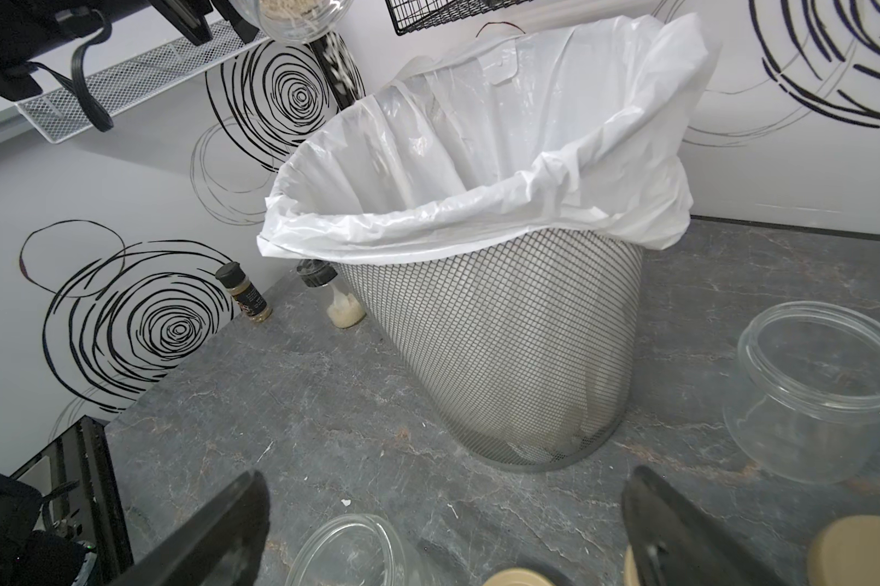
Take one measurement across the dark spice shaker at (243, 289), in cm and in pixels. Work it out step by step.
Actual size ≈ 11.3 cm
Endpoints: (223, 265), (266, 318)
Size in pixels = √((266 − 223)² + (318 − 265)²) = 68 px
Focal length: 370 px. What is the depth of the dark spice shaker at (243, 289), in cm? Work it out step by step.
Depth = focal length × actual size / size in pixels = 370 × 11.3 / 68 = 61.5 cm
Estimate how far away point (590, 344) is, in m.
0.24
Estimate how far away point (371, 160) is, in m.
0.33
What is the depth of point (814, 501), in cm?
26.6
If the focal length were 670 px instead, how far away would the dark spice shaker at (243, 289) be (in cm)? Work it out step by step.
Depth = focal length × actual size / size in pixels = 670 × 11.3 / 68 = 111.3 cm
